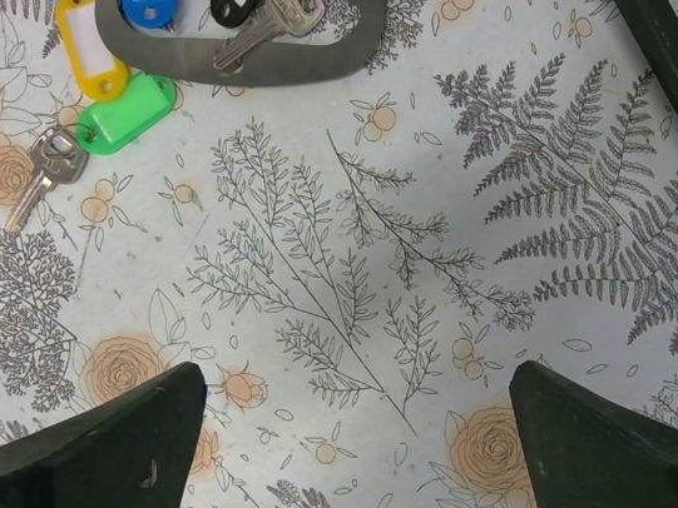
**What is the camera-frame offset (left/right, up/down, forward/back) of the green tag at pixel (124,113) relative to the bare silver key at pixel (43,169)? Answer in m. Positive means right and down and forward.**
(0.039, -0.023, -0.006)

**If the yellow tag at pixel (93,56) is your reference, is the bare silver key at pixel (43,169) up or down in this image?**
down

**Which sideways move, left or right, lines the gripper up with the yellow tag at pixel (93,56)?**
left

